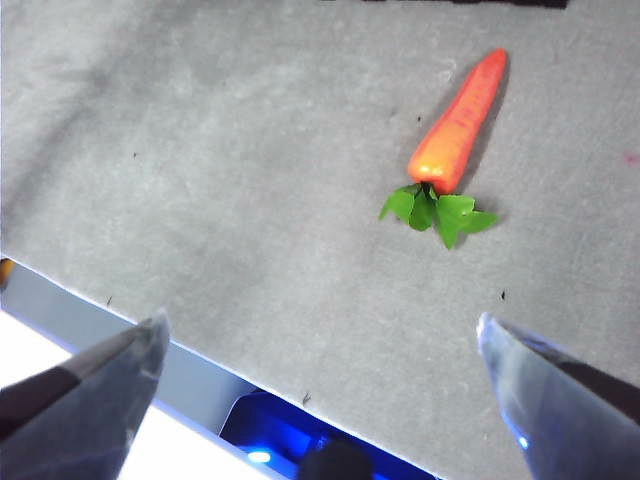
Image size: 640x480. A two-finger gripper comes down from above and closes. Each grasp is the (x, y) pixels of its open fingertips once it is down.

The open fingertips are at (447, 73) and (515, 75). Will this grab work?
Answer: No

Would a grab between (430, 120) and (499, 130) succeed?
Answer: Yes

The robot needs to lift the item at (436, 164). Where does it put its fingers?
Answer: [[424, 130], [489, 149]]

